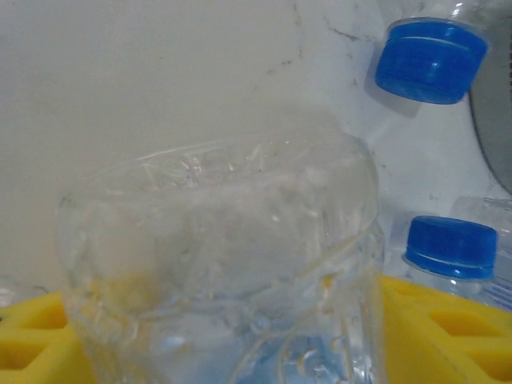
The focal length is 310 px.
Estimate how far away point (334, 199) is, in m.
0.124
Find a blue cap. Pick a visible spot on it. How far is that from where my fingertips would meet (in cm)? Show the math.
Where the fingertips would meet: pixel (258, 288), depth ≈ 9.5 cm
Blue cap: pixel (433, 56), depth ≈ 9.6 cm
Ahead = object depth − fingertip depth = 9.6 − 9.5 = 0.1 cm
Right of the fingertips ≈ 5.4 cm
Down from the fingertips ≈ -7.1 cm
Straight-line distance = √(ahead² + right² + down²) = √(0.1² + 5.4² + (-7.1)²) = 8.9 cm
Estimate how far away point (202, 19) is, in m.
0.091
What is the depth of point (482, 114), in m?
0.148
